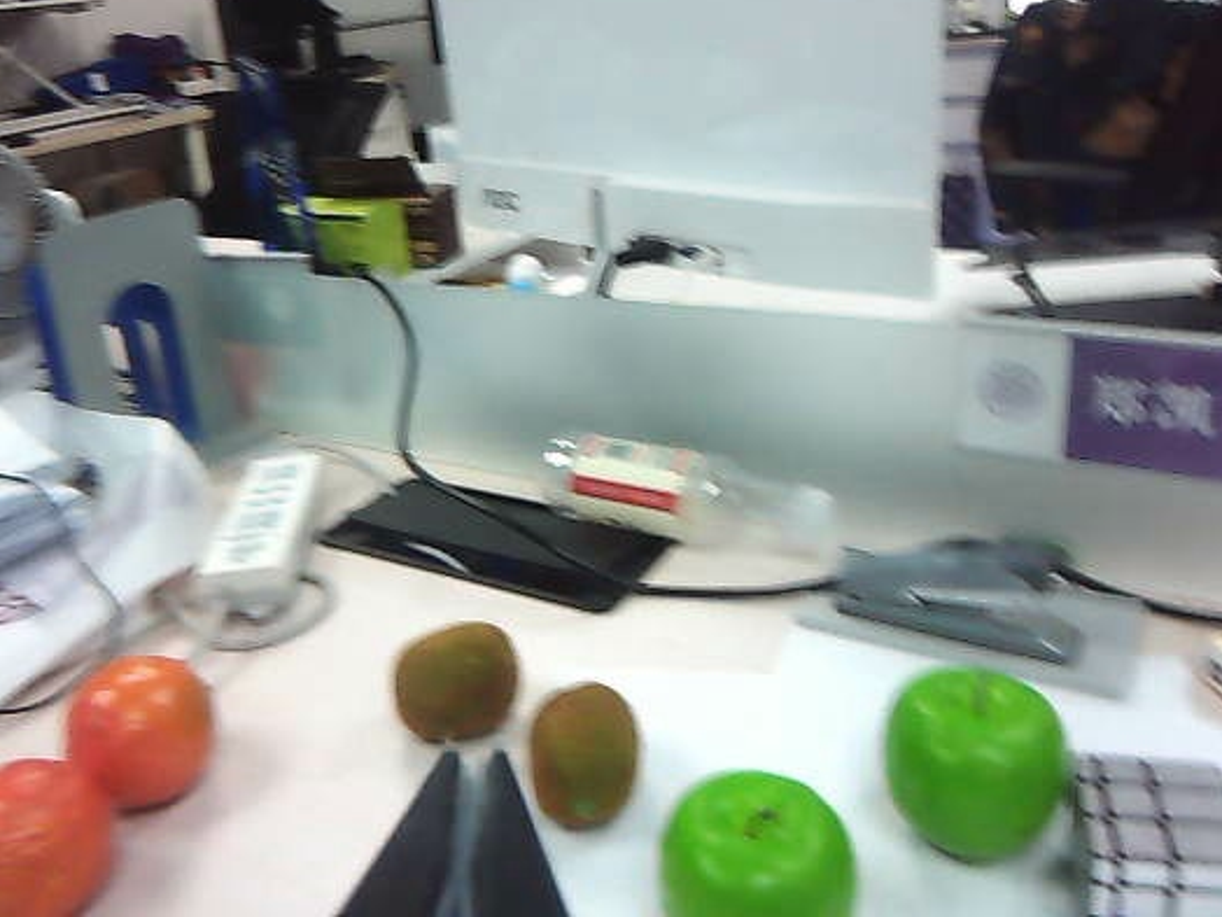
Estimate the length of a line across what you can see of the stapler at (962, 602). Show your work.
Actual size ≈ 5.8 cm
Edges: (955, 639), (976, 541)
Size in the image = √((976 - 955)² + (639 - 541)²) = 100 px
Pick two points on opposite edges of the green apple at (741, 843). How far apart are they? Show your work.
Actual size ≈ 7.3 cm
Edges: (663, 843), (850, 843)
Size in the image = 850 - 663 = 187 px
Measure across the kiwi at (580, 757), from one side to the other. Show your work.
Actual size ≈ 5.2 cm
Edges: (530, 757), (637, 757)
Size in the image = 637 - 530 = 107 px
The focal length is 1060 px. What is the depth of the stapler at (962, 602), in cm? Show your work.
Distance = focal length × actual size / size in the image = 1060 × 5.8 / 100 = 61.5 cm
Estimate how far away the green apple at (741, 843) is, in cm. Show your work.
Distance = focal length × actual size / size in the image = 1060 × 7.3 / 187 = 41.4 cm
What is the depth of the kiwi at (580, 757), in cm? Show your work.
Distance = focal length × actual size / size in the image = 1060 × 5.2 / 107 = 51.5 cm
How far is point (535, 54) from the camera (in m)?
0.981
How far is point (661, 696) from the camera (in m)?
0.605
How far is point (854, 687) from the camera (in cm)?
59.3
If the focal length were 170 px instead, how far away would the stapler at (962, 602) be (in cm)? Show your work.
Distance = focal length × actual size / size in the image = 170 × 5.8 / 100 = 9.9 cm
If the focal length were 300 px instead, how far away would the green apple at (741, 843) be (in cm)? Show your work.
Distance = focal length × actual size / size in the image = 300 × 7.3 / 187 = 11.7 cm
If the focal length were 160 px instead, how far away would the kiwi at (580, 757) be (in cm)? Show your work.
Distance = focal length × actual size / size in the image = 160 × 5.2 / 107 = 7.8 cm
